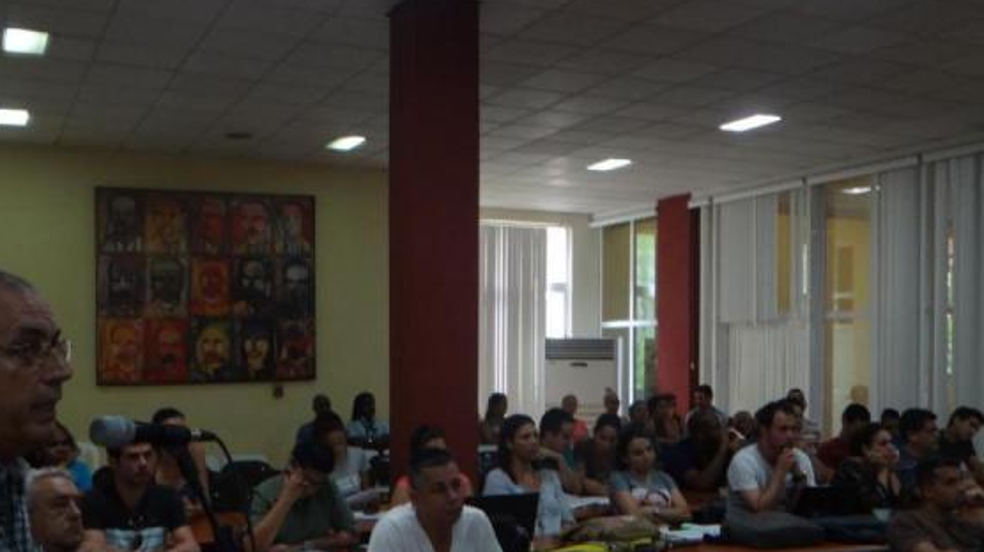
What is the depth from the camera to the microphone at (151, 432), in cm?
154.6
